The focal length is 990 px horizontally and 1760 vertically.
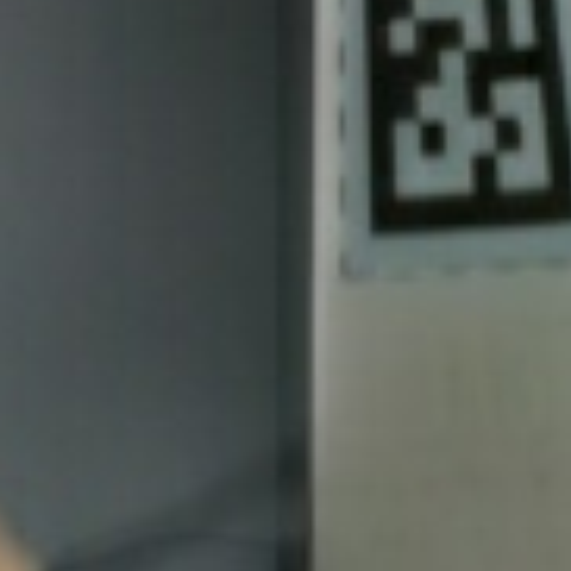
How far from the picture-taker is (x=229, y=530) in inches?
19.62

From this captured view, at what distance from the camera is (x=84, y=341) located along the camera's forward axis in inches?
16.84

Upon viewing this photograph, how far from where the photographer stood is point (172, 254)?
1.311 ft

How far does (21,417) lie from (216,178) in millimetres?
125

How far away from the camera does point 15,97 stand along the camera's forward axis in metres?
0.361

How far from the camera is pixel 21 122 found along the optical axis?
367 mm

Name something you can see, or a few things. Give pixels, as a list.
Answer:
- tagged white post leg (492, 229)

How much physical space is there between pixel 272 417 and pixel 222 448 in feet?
0.089

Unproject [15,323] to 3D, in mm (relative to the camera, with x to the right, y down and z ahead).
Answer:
(-107, 8, 422)

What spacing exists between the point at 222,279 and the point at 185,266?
0.049 feet

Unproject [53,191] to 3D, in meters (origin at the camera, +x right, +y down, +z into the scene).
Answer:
(-0.084, -0.020, 0.383)

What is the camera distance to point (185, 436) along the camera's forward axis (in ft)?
1.510

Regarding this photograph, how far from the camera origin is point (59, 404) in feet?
1.474

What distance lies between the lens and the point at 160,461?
0.469 metres
